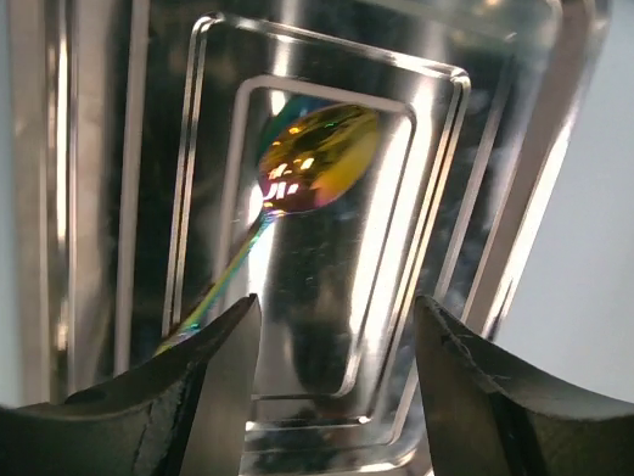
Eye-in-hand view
How far away does pixel column 405, row 396 sit from the point where this was shot? A rough figure will do. -> approximately 31 centimeters
At which pixel can you see the spoon, and how far away, in centimetres? Don't guess: give "null" if it isn't shown. -> column 315, row 173, 21 centimeters
Need depth of pixel column 229, row 28 from the camera. A rough figure will do. -> approximately 20 centimeters
